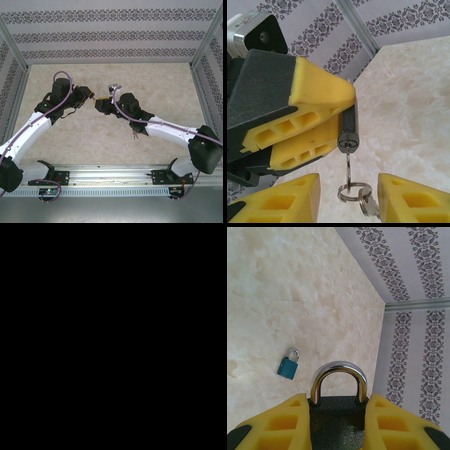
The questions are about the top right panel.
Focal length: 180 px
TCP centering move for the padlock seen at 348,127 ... Left: 0.0 centimetres / up: 2.1 centimetres
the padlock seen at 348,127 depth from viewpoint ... 10.1 centimetres
